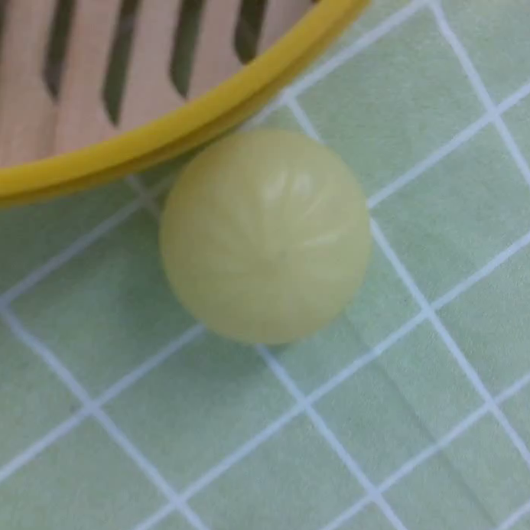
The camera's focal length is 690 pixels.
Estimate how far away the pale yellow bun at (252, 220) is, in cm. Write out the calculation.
Real size ≈ 5.3 cm
Edges: (198, 155), (334, 318)
Size in pixels = √((334 − 198)² + (318 − 155)²) = 212 px
Distance = focal length × real size / size in pixels = 690 × 5.3 / 212 = 17.2 cm
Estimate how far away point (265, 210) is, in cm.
16.4
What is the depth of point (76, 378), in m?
0.199
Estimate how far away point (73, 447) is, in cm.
20.3
